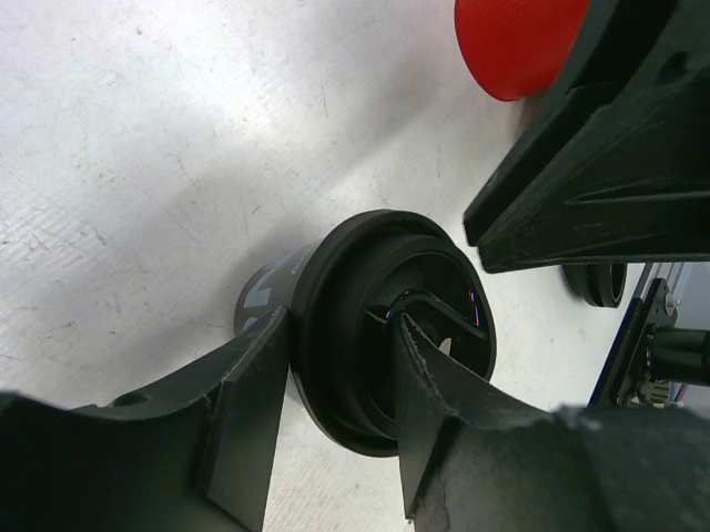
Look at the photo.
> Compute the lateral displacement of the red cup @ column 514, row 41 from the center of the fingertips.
12 cm right
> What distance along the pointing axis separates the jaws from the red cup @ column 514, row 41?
24 cm
